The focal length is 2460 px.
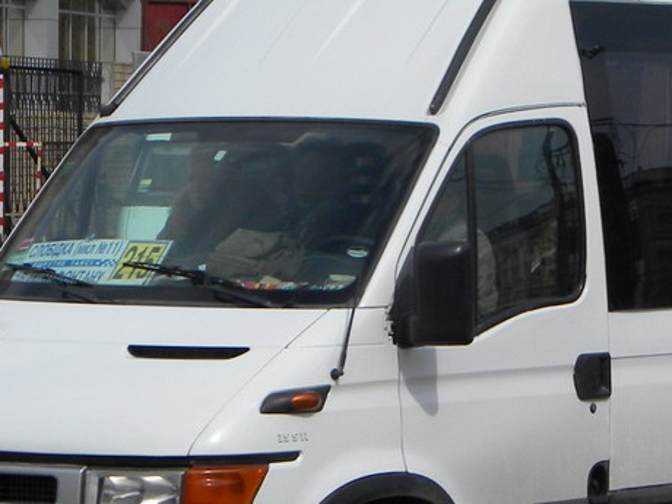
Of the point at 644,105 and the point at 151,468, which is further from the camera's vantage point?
the point at 644,105

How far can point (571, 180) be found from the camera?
8.65m

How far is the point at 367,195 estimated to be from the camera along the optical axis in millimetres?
8114

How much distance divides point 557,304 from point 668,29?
1.34m

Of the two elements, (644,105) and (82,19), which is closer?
(644,105)

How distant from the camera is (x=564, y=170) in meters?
8.64

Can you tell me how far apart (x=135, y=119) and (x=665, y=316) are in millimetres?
2039

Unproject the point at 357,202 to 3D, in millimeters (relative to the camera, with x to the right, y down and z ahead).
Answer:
(70, -164, 8109)

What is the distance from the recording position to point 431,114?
8.25m

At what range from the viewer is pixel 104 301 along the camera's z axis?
8.06 meters

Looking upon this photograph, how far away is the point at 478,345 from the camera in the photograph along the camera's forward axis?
818cm

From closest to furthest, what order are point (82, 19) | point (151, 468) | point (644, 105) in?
point (151, 468)
point (644, 105)
point (82, 19)

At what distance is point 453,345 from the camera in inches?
314

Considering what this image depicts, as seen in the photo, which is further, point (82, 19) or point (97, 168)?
point (82, 19)

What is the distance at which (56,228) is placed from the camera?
8.61 metres

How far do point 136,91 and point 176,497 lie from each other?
2.08m

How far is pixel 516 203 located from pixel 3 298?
1.77 m

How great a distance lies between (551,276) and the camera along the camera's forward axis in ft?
27.9

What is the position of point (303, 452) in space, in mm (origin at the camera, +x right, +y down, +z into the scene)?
(-100, 614, 7582)

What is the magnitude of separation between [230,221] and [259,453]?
101cm

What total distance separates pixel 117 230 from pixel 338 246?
84cm

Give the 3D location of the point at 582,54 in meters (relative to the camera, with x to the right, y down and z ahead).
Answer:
(0.89, -0.71, 8.81)

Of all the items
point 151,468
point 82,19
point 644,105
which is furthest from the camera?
point 82,19
